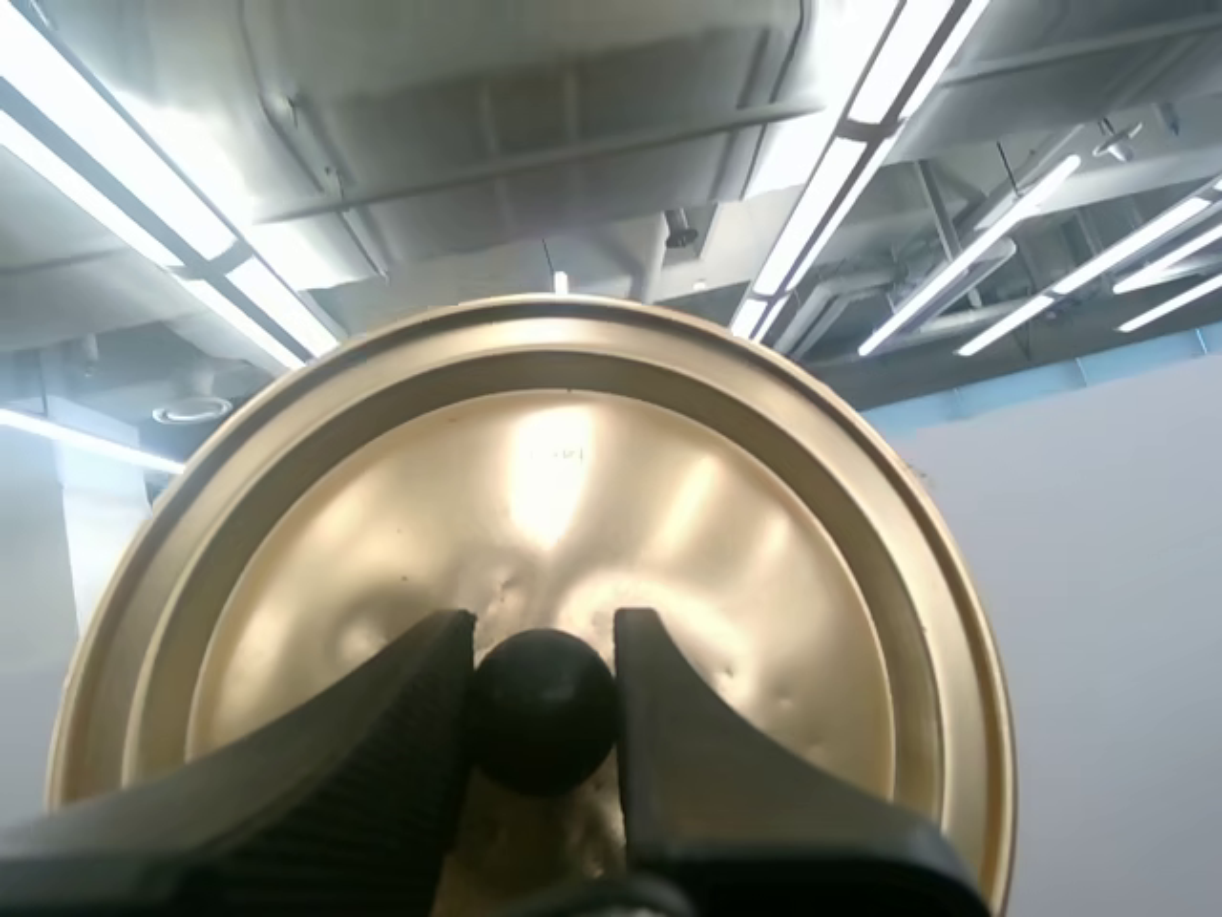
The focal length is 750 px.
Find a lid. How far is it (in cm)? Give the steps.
Pixel: (524, 459)
Endpoints: (143, 531), (986, 625)
Span in the image = sqrt((986 - 143)^2 + (625 - 531)^2) = 848 px
Physical span ≈ 15.5 cm
Distance = focal length * physical span / span in the image = 750 * 15.5 / 848 = 13.7 cm
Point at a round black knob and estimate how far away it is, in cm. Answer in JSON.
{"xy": [541, 707], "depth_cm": 11.6}
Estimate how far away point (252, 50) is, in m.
1.627
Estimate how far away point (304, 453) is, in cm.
14.1
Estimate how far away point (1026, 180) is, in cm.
339.8
